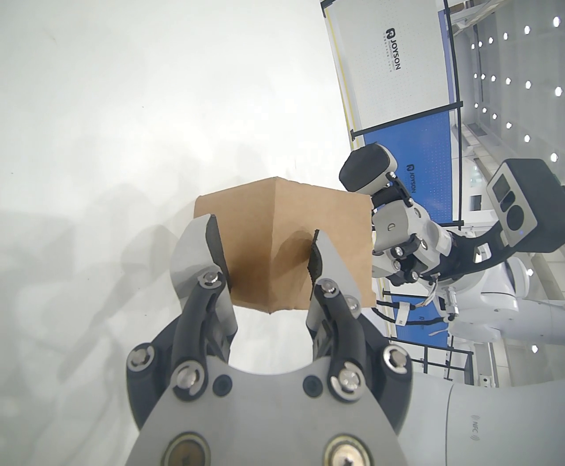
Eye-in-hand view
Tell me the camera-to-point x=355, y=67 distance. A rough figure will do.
7 ft
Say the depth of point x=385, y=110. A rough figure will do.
8 ft
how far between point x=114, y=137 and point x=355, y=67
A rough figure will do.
10 ft
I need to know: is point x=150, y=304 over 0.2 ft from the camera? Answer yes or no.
yes
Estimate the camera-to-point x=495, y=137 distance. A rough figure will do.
14 ft
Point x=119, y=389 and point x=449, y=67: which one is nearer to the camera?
point x=119, y=389
